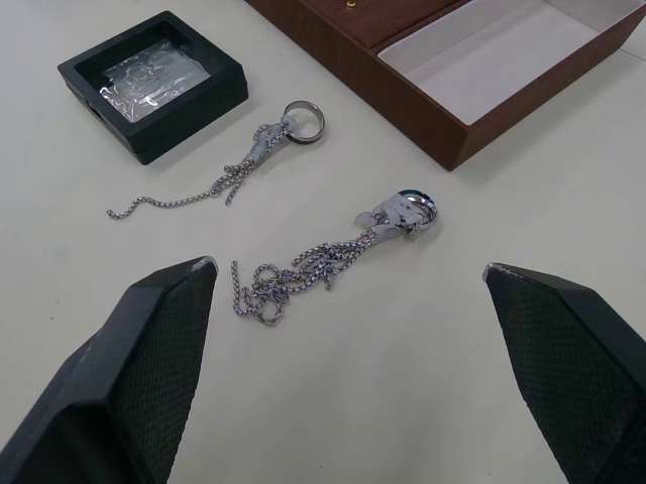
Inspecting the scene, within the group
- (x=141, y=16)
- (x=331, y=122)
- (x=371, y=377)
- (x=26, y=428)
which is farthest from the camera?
(x=141, y=16)

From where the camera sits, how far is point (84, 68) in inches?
7.97

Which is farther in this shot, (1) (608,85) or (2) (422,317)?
(1) (608,85)

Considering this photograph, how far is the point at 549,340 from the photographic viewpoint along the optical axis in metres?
0.07

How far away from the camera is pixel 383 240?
171 mm

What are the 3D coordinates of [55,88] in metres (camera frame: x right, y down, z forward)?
(-0.148, -0.087, 0.216)

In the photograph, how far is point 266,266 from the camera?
16.6cm

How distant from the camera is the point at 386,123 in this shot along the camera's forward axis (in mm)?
204

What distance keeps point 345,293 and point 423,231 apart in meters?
0.04

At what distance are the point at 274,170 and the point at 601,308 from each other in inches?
5.84

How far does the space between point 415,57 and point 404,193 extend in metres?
0.08

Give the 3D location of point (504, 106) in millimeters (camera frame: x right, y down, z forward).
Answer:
(83, -62, 174)

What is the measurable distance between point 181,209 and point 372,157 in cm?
9.5

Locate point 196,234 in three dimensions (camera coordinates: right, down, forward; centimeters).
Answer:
(-5.5, -0.4, 17.4)

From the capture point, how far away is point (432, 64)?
0.22 meters

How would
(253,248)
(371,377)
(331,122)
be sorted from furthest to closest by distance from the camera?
(331,122), (253,248), (371,377)

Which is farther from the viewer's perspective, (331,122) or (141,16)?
(141,16)

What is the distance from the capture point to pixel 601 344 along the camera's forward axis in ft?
0.21

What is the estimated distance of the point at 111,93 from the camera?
0.20 meters

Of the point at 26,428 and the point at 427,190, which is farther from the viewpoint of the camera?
the point at 427,190

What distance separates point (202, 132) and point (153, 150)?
1.04 inches

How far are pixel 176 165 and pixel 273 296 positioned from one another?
0.09 metres

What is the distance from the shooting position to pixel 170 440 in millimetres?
72
